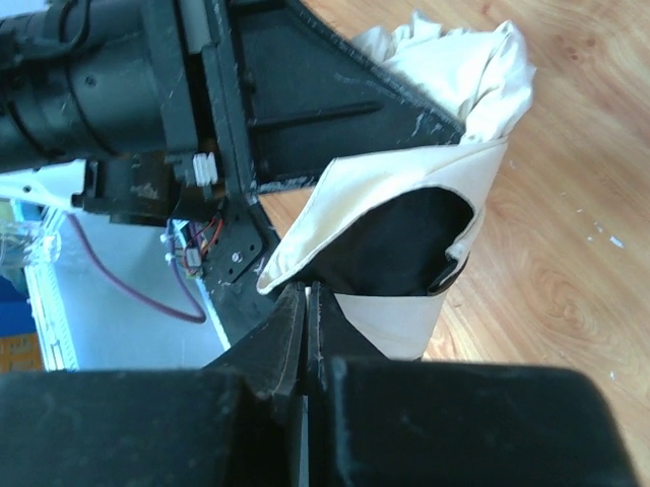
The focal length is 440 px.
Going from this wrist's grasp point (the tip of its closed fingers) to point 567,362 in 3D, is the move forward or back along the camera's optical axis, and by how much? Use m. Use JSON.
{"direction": "forward", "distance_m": 0.127}

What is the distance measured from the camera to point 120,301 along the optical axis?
61.8 centimetres

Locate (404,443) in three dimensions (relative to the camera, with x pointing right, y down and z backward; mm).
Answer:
(6, 14, -31)

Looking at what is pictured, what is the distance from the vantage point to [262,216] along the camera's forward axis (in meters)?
0.444

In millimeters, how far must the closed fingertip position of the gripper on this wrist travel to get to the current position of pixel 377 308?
32

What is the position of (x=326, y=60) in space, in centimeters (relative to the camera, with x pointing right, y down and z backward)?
(0.0, -6.3, -14.9)

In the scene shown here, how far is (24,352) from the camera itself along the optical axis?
2.548 meters

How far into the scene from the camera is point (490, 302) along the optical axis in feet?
1.004

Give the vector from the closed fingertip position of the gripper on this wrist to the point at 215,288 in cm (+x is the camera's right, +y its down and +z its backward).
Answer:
(-10.9, 3.3, -33.1)

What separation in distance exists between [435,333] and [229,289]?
0.230 meters

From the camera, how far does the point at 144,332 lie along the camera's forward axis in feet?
1.878

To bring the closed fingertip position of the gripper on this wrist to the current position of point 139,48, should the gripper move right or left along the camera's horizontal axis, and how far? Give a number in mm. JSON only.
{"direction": "left", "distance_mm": 48}

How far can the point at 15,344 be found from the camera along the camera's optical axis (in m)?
2.515

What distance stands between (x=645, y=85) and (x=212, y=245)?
0.394 m

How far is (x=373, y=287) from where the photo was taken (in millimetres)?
152

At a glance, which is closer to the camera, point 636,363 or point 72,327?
point 636,363

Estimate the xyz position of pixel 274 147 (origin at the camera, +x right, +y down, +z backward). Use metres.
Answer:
(-0.018, -0.034, -0.151)

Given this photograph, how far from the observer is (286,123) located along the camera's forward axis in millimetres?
148

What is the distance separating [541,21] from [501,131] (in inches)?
7.86

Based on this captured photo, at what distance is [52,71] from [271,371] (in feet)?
0.432

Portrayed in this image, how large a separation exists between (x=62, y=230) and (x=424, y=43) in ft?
2.564

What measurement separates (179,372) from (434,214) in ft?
0.415

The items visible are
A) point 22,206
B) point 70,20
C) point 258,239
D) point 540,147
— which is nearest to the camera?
point 70,20

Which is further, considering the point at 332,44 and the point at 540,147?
the point at 540,147

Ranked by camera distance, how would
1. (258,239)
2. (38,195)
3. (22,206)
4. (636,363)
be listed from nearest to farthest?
(636,363) → (38,195) → (258,239) → (22,206)

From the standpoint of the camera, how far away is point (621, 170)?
264 millimetres

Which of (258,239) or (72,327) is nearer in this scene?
(258,239)
